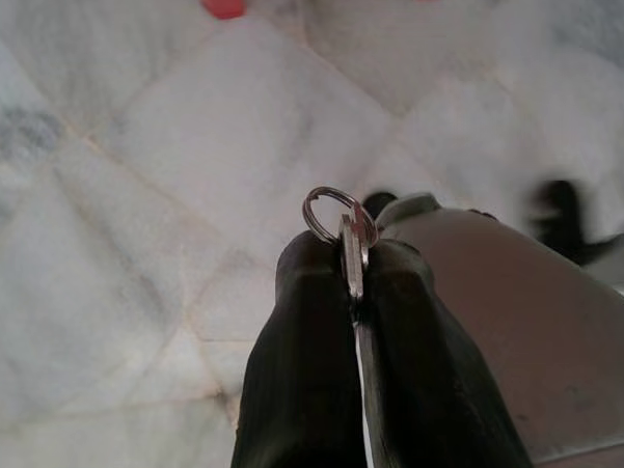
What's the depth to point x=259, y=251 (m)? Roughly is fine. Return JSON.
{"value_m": 0.61}
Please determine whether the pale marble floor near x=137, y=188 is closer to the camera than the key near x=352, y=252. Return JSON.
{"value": false}
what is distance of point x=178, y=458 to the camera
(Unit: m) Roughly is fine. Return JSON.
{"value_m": 0.66}
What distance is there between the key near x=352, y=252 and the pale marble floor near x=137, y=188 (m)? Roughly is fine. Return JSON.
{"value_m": 0.59}
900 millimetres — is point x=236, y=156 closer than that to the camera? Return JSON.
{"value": true}
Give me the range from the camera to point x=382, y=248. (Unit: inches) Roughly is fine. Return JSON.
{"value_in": 3}
